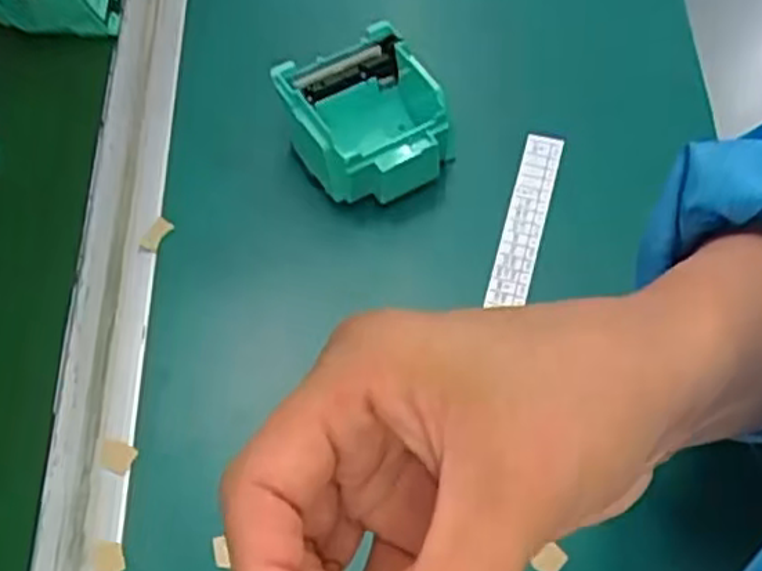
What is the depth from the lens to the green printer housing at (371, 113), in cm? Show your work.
Edges: (338, 52), (401, 199)
Actual size parallel to the image plane ~ 8.4 cm
Size in pixels = sqrt((401 - 338)**2 + (199 - 52)**2) = 160 px
Focal length ~ 880 px
Distance = focal length * actual size / size in pixels = 880 * 8.4 / 160 = 46.2 cm
